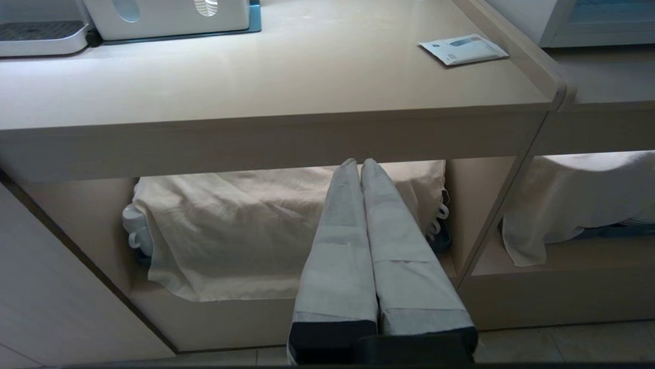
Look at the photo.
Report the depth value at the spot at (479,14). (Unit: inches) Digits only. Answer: 25.9
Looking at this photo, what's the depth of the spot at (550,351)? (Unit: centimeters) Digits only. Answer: 105.9
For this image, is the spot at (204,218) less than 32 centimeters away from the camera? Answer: no
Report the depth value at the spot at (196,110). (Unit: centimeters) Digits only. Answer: 47.0
